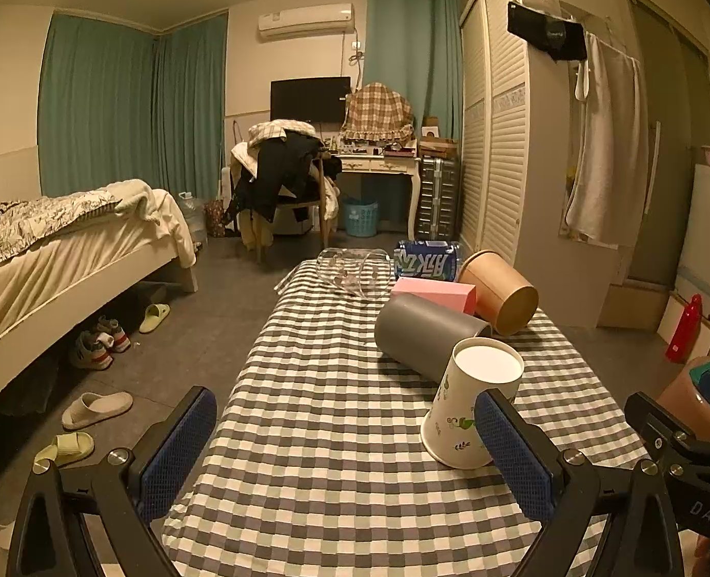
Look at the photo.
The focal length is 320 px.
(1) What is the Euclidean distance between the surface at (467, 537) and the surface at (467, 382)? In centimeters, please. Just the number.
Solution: 11
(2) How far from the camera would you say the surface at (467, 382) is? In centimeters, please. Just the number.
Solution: 19
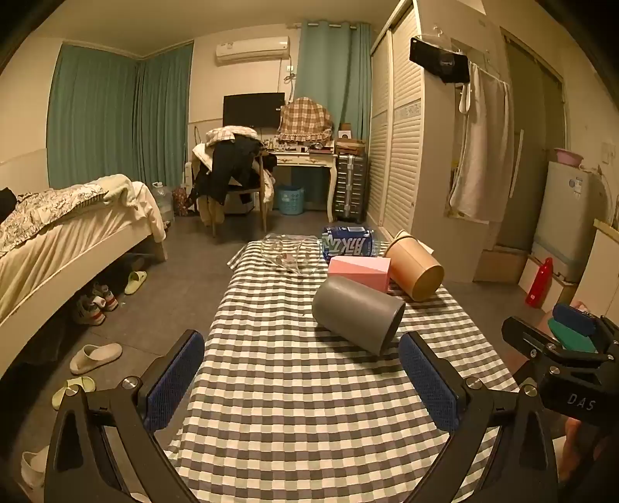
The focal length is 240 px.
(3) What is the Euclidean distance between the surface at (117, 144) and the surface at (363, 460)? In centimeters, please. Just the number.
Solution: 366
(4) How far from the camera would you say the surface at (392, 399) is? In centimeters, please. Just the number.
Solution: 21
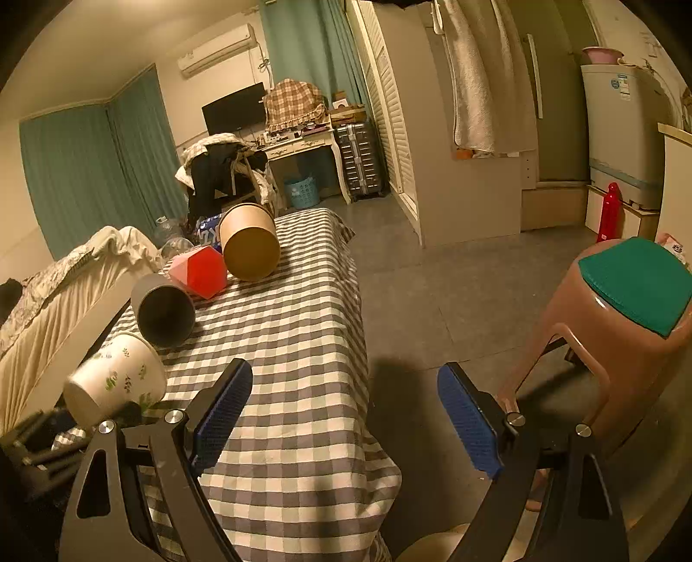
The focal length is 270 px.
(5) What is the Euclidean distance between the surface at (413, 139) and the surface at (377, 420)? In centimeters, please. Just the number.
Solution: 112
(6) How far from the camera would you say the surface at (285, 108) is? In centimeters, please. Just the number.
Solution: 208
